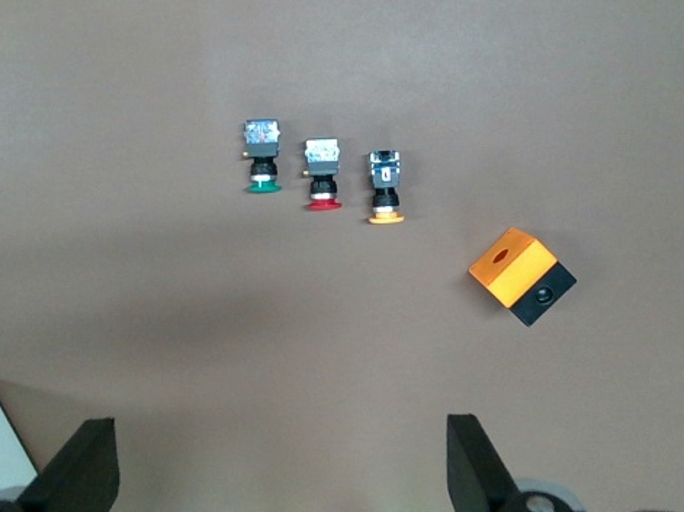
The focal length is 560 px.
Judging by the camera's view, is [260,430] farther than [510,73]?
Yes

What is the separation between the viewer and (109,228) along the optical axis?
0.626 meters

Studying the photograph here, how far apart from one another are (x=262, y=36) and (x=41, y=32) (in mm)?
237

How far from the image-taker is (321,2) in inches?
22.86

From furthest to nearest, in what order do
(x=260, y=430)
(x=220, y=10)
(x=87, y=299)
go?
(x=260, y=430), (x=87, y=299), (x=220, y=10)

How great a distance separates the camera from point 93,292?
0.642m

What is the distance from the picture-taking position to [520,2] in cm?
59.3

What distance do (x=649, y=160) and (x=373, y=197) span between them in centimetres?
31.8

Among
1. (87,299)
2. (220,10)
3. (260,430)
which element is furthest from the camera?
(260,430)

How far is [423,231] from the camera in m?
0.647

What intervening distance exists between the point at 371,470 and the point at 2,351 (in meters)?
0.468

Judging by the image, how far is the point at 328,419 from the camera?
0.698 metres

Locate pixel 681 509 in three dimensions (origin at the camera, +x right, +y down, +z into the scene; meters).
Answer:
(0.434, 0.324, 0.752)

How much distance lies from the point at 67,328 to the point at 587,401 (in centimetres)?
63.2

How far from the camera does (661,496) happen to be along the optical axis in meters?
0.746

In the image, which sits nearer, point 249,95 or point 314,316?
point 249,95

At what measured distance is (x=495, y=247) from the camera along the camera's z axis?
643 millimetres

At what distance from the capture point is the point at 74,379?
0.665 meters

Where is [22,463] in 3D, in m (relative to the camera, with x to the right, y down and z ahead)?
(-0.379, 0.246, 0.661)

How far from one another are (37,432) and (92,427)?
0.641 metres

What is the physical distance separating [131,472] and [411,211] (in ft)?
1.541

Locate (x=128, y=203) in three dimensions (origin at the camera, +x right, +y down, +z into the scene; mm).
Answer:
(-241, -59, 620)
